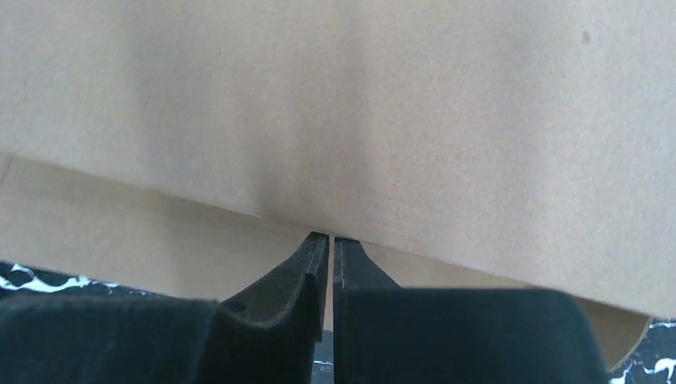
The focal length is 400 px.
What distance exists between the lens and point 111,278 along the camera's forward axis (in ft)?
0.57

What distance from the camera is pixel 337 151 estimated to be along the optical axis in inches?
4.74

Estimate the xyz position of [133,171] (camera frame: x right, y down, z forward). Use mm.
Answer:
(-63, -6, 123)

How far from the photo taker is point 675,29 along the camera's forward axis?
0.363 ft

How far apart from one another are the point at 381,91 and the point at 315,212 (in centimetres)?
4.2

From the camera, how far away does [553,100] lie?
0.379ft

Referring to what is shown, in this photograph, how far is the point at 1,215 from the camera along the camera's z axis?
17.3cm

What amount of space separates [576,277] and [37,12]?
7.27 inches

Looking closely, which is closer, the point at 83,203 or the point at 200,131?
the point at 200,131

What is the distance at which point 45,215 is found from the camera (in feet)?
0.56

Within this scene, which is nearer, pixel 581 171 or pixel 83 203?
pixel 581 171

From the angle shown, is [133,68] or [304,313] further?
[133,68]

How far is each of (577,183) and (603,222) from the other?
0.64 inches

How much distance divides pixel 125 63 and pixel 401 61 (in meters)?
0.08

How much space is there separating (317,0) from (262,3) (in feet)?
0.05

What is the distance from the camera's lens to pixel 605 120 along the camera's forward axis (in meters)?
0.12

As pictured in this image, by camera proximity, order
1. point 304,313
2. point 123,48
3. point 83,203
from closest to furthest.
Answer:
1. point 304,313
2. point 123,48
3. point 83,203

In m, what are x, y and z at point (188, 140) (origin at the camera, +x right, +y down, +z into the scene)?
(-0.045, -0.016, 0.120)

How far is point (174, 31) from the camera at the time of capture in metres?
0.11

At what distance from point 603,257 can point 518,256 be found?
0.03 m

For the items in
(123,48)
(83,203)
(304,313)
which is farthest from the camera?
(83,203)

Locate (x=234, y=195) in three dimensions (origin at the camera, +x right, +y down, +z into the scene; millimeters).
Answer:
(-32, 1, 123)

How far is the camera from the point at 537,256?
0.13m
